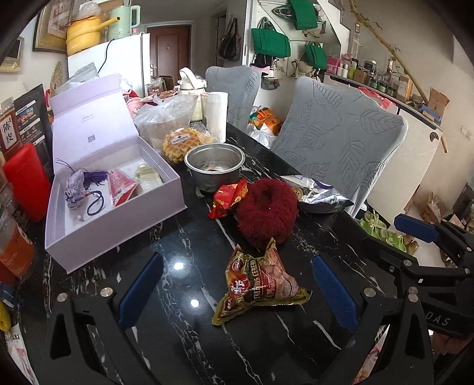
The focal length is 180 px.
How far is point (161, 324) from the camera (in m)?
0.14
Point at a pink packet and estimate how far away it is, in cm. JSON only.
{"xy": [120, 188], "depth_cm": 27.0}
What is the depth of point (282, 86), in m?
1.90
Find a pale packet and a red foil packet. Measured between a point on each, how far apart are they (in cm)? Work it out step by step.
Pale packet: pixel (148, 175), depth: about 29.8 cm
Red foil packet: pixel (228, 197), depth: about 23.4 cm
Difference in the image plane: about 15.3 cm
Depth difference = 29.8 - 23.4 = 6.4 cm
Total distance = sqrt(difference in the image plane^2 + depth difference^2) = sqrt(15.3^2 + 6.4^2) = 16.6 cm
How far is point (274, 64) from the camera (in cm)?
157.8
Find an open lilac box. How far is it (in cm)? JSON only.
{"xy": [118, 225], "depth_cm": 19.9}
